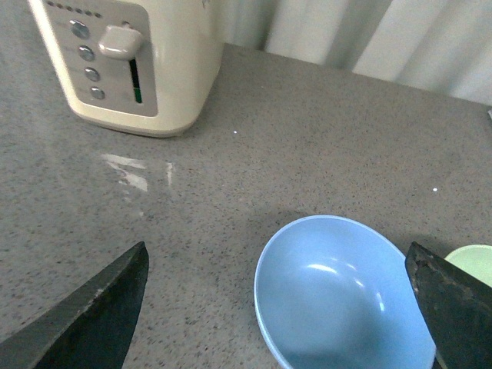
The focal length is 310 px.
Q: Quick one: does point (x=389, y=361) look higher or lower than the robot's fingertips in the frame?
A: Lower.
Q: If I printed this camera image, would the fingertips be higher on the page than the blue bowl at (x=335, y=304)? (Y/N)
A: Y.
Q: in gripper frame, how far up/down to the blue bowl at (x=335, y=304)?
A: 0.148 m down.
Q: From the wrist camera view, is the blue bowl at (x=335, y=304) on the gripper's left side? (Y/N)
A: N.
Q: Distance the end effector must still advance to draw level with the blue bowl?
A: 0.101 m.
